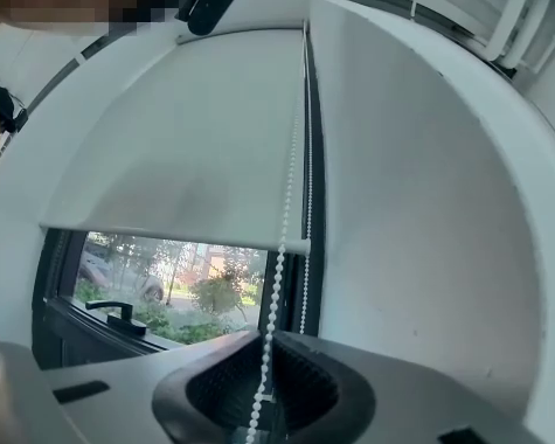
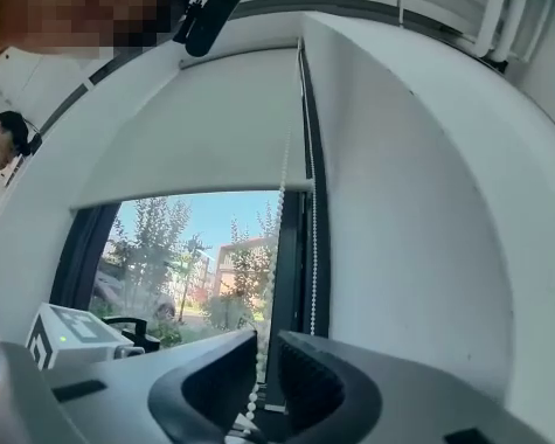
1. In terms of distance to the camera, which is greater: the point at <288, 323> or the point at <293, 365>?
The point at <288, 323>
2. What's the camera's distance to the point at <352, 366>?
2.1 in
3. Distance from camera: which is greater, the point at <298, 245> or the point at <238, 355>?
The point at <298, 245>
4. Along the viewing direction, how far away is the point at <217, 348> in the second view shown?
2.7 in
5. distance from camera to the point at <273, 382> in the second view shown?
8.0 in
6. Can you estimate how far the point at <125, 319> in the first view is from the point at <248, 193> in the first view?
14.9 in
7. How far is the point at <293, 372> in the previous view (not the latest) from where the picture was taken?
2.7 in
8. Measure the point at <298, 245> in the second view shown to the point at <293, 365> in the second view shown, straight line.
9.6 in
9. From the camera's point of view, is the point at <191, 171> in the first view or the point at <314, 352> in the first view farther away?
The point at <191, 171> in the first view
